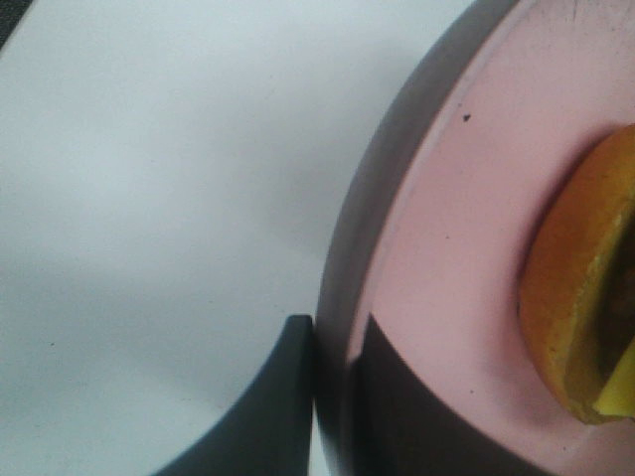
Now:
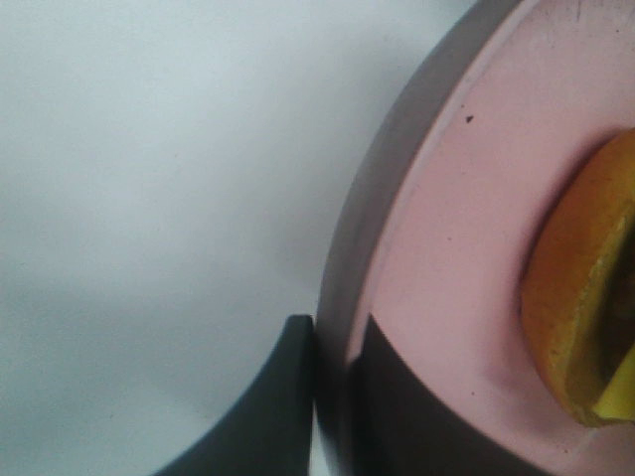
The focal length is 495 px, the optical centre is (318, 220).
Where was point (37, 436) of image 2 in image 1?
[160, 313]
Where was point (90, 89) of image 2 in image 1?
[217, 18]
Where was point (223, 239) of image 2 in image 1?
[309, 156]
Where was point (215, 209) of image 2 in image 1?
[304, 128]
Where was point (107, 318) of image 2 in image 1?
[218, 217]
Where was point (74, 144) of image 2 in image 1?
[202, 64]
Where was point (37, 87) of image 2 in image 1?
[178, 14]
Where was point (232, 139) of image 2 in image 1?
[321, 68]
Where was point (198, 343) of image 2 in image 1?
[284, 246]
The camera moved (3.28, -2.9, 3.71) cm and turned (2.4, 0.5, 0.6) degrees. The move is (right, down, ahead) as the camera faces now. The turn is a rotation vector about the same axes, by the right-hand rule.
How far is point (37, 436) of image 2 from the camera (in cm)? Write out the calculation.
Match in image 1: (160, 313)
Lens distortion: small
Without the rotation = (160, 313) rotated by (-2.4, -0.5, -0.6) degrees = (155, 337)
Parallax in x = 155 - 37 = 118 px
Pixels from centre = 155 - 318 = -163 px
Depth = (focal length * move right - pixels from centre * move ahead) / parallax = (495 * 3.28 - (-163) * 3.71) / 118 = (1623.6 - (-604.73)) / 118 = 2228.33 / 118 = 18.9 cm
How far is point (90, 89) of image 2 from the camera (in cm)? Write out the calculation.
Match in image 1: (217, 18)
Lens distortion: small
Without the rotation = (217, 18) rotated by (-2.4, -0.5, -0.6) degrees = (212, 43)
Parallax in x = 212 - 90 = 122 px
Pixels from centre = 212 - 318 = -106 px
Depth = (focal length * move right - pixels from centre * move ahead) / parallax = (495 * 3.28 - (-106) * 3.71) / 122 = (1623.6 - (-393.26)) / 122 = 2016.86 / 122 = 16.5 cm
